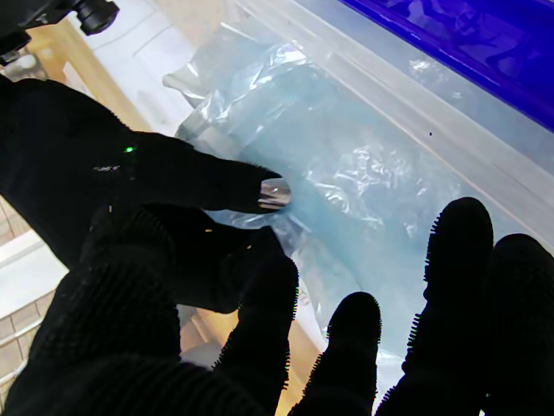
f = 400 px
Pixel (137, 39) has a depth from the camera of 0.69 meters.
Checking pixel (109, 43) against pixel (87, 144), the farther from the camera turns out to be pixel (109, 43).
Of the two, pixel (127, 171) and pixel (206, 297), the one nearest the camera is pixel (127, 171).
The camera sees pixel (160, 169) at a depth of 0.16 meters.
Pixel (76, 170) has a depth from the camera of 0.16 meters.
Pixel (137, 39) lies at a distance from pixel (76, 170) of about 0.60 meters.
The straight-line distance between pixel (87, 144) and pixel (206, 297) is 0.08 meters.
